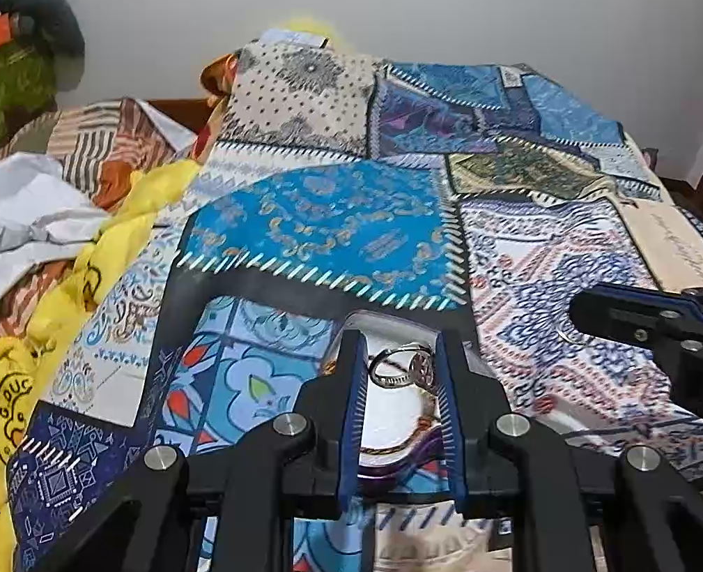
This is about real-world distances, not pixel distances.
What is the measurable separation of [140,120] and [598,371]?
96.9 cm

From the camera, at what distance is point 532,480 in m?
0.064

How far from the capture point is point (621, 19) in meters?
1.216

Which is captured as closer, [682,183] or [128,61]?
[128,61]

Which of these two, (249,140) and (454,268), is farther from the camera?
(249,140)

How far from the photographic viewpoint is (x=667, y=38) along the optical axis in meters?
1.243

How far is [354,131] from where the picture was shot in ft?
1.947

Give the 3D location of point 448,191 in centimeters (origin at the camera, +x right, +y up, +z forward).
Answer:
(10.4, 10.1, 44.5)

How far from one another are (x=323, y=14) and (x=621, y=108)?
1352mm

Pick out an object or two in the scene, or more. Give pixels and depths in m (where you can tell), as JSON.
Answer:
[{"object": "purple round jewelry box", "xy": [394, 430], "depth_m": 0.208}, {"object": "round charm", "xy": [402, 370]}]

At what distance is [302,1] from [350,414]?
1.486m

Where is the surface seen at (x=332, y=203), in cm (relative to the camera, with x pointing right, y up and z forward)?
(-1.7, 7.3, 37.5)

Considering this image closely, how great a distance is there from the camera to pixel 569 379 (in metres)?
0.218

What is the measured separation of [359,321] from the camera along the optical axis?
0.259 metres

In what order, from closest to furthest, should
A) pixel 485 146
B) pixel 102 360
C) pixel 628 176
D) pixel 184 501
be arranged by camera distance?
pixel 184 501 → pixel 102 360 → pixel 485 146 → pixel 628 176

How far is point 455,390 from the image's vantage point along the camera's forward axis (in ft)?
0.309

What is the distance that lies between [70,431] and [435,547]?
0.827ft

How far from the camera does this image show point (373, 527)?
0.186 metres
